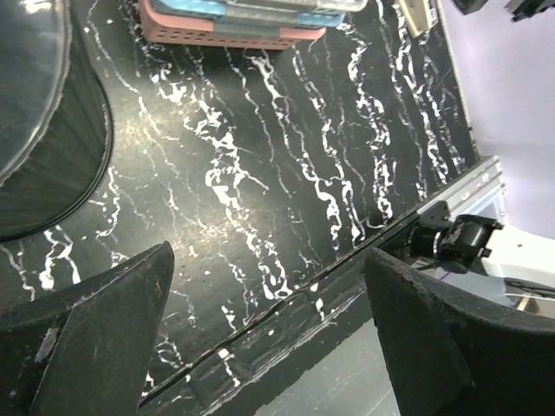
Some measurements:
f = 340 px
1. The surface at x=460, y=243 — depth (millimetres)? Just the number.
500
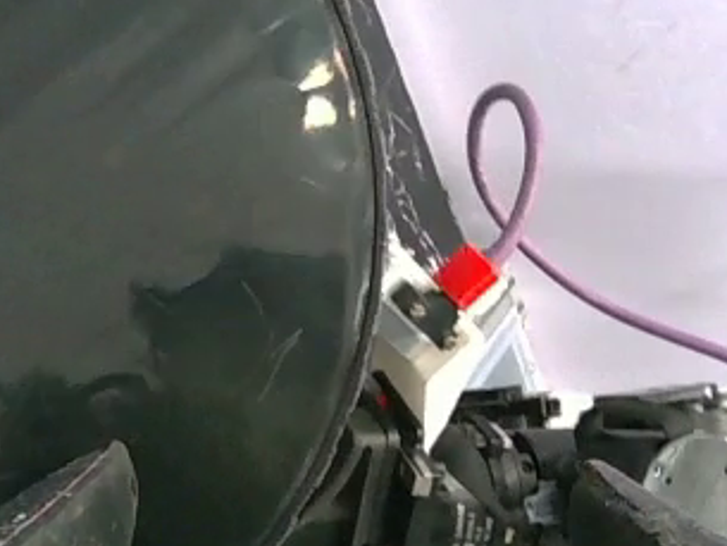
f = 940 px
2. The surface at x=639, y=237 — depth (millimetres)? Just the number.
880
